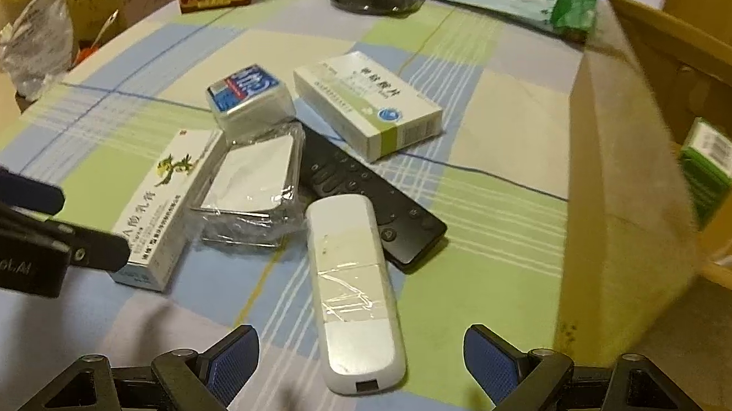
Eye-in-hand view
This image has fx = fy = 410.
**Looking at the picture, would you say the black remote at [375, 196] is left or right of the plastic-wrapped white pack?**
right

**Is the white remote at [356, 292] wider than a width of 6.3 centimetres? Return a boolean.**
false

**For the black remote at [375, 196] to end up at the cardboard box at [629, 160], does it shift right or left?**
right

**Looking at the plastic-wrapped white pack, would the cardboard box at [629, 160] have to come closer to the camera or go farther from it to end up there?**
farther

